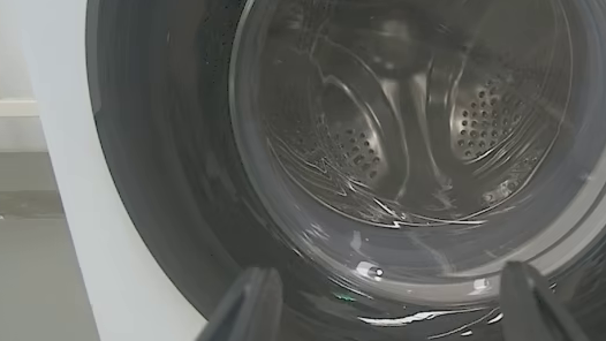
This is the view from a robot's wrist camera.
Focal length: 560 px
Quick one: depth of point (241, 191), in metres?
0.495
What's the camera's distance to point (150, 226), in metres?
0.485
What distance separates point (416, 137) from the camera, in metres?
0.505
